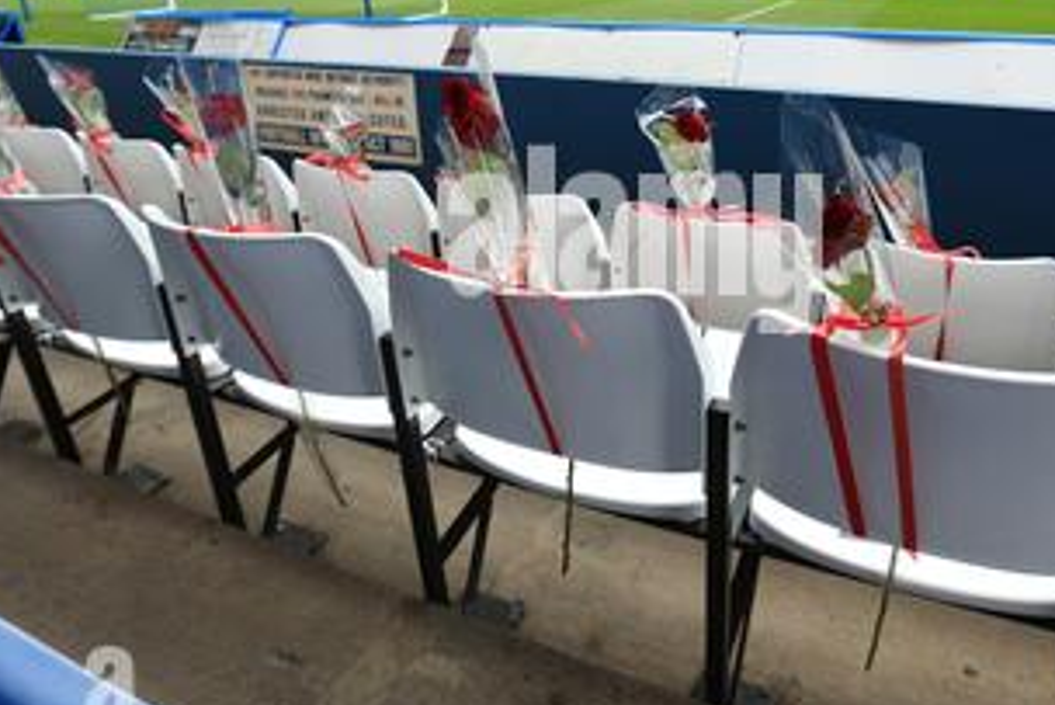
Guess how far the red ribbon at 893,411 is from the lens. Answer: ~1.18 meters.
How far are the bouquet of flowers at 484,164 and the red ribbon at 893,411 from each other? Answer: ~0.81 meters.
